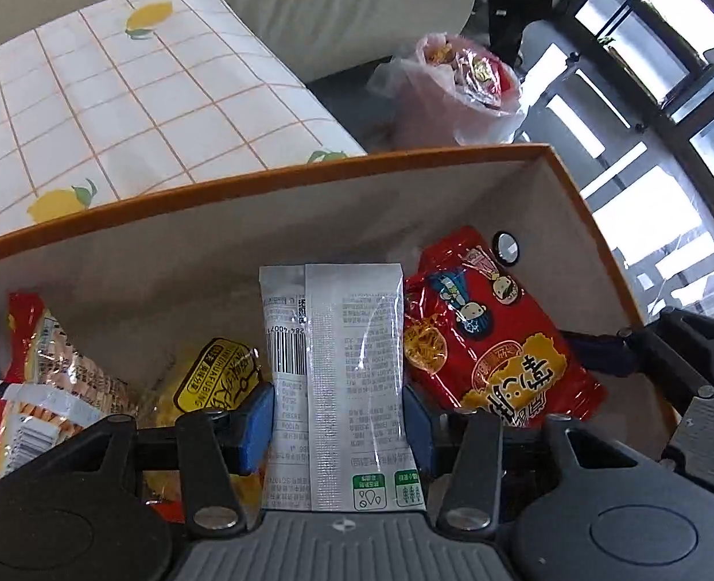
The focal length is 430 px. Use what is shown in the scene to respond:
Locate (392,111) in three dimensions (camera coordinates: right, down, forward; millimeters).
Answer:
(71, -342, 765)

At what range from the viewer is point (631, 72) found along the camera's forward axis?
1.357 metres

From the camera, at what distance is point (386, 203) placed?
0.201m

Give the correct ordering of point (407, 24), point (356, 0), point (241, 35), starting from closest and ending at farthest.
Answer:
point (241, 35), point (356, 0), point (407, 24)

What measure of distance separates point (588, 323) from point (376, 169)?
152 millimetres

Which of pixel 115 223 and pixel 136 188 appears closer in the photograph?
pixel 115 223

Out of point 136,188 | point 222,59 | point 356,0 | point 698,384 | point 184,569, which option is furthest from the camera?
point 356,0

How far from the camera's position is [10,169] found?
0.708ft

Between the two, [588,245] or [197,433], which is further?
[588,245]

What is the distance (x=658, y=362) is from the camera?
147 millimetres

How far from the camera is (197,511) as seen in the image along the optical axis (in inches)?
2.35

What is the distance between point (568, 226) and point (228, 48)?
30.7 cm

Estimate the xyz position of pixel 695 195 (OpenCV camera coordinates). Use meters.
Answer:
(1.563, -0.433, 1.467)

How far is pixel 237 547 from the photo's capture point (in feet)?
0.172

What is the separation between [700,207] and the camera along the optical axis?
1.478 metres

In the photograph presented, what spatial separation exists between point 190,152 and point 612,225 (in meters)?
1.849

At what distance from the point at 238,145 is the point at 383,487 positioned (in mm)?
243

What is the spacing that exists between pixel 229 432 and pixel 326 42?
0.671 m

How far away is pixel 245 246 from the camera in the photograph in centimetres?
18.4

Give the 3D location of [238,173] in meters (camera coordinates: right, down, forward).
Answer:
(-0.080, -0.079, 0.272)

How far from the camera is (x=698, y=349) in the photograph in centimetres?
13.9

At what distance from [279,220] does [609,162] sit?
1.963 metres

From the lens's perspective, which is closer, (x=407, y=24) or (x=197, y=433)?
(x=197, y=433)
